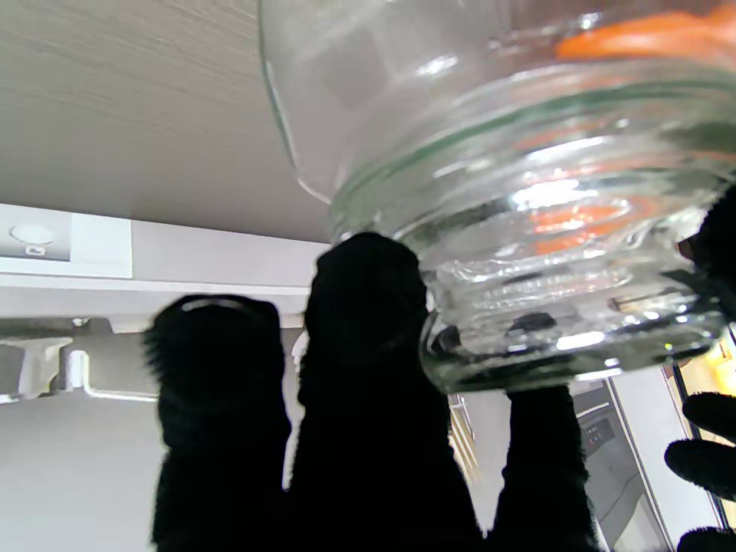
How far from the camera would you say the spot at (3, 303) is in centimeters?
31.1 centimeters
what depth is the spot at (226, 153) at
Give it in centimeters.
30.5 centimeters
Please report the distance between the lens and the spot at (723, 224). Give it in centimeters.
6.4 centimeters
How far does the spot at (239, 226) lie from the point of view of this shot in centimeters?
43.4 centimeters
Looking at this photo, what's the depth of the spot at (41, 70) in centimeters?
21.6 centimeters
